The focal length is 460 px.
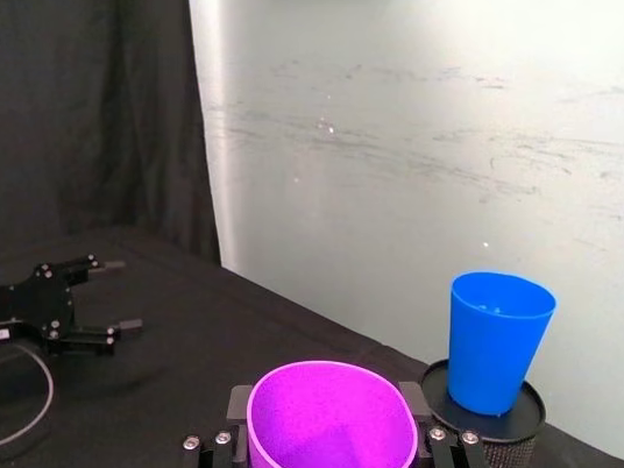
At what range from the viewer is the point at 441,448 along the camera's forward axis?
13.4cm

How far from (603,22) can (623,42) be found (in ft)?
0.111

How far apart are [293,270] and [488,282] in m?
0.755

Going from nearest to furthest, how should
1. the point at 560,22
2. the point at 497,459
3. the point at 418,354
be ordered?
the point at 497,459
the point at 560,22
the point at 418,354

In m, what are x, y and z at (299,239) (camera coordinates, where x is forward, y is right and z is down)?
(1.017, -0.028, 0.012)

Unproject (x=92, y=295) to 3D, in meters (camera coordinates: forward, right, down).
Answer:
(0.627, -0.308, 0.086)

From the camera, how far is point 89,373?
1.537 ft

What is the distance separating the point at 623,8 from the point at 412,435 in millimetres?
631

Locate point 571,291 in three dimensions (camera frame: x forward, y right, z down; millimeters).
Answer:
(678, 378, 84)

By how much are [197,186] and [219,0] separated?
1.310 feet

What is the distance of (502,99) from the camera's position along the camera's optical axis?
2.200ft

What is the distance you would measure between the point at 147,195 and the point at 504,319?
0.884 m

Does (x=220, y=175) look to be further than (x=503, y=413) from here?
Yes

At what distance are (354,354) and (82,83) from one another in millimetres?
690

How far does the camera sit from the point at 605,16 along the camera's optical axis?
572 millimetres

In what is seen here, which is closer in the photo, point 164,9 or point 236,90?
point 164,9

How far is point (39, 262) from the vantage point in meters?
0.732

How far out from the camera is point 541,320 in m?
0.271

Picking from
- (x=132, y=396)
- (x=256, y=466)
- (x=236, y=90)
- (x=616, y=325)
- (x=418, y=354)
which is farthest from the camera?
(x=236, y=90)

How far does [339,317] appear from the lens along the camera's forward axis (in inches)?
39.58

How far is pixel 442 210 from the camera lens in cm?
77.5

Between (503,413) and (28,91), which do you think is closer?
(503,413)

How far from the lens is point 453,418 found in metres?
0.302
